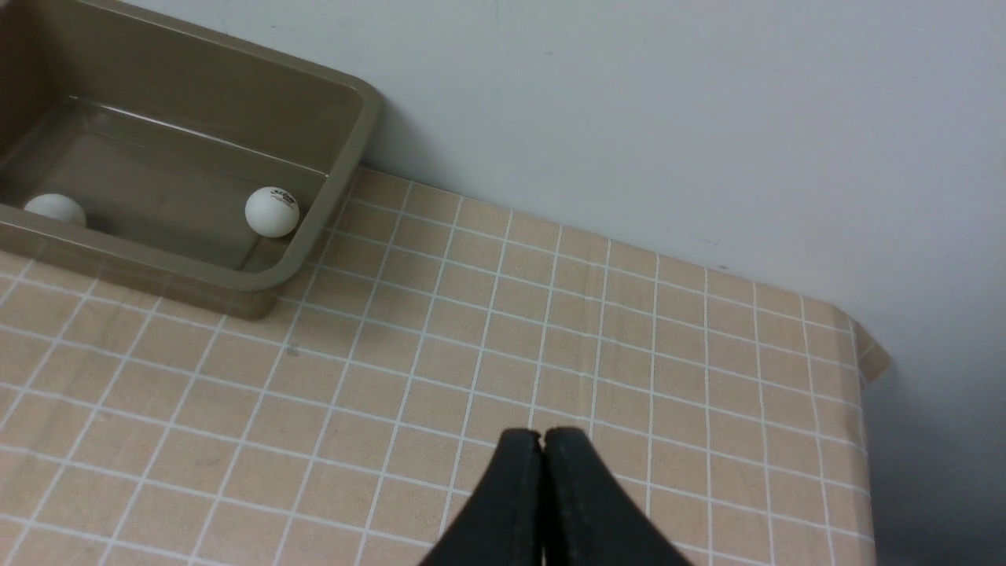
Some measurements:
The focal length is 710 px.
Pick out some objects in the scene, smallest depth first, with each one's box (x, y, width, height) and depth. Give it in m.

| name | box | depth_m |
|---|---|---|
| white ball | [24, 193, 62, 33] | 0.516 |
| white ball | [245, 187, 54, 51] | 0.555 |
| brown tray | [0, 0, 382, 318] | 0.605 |

